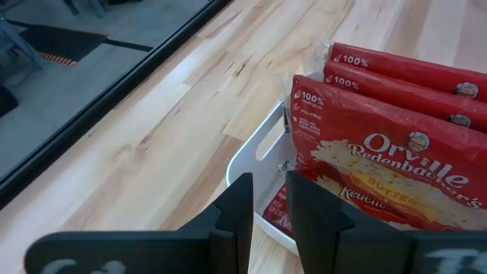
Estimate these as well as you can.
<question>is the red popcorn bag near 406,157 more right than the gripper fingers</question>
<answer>Yes</answer>
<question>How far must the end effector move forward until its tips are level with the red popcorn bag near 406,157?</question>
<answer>Around 4.5cm</answer>
